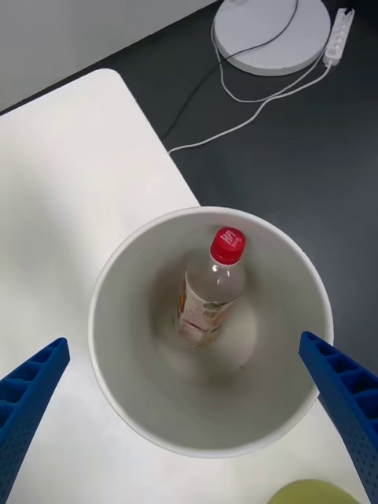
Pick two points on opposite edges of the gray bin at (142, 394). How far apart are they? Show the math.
Real size ≈ 20.4 cm
Edges: (174, 451), (244, 213)
Size in pixels = √((244 - 174)² + (451 - 213)²) = 248 px
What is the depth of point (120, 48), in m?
1.57
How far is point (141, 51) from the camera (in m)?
1.57
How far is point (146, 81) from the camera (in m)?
1.52
